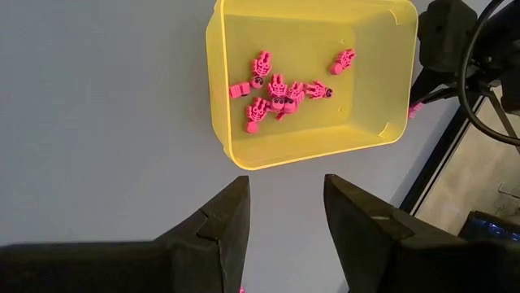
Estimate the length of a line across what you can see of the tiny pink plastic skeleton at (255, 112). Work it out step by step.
True size ≈ 3.4 cm
Edge pixels: (247, 130), (263, 98)
Size in pixels = √((263 − 247)² + (130 − 98)²) = 36 px
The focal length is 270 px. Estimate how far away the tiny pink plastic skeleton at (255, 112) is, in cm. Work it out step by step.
Depth = focal length × true size ÷ size in pixels = 270 × 3.4 ÷ 36 = 25.5 cm
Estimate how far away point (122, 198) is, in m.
0.22
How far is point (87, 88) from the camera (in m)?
0.19
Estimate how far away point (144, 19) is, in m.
0.20
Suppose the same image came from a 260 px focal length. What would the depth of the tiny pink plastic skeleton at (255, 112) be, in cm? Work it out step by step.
Depth = focal length × true size ÷ size in pixels = 260 × 3.4 ÷ 36 = 24.6 cm
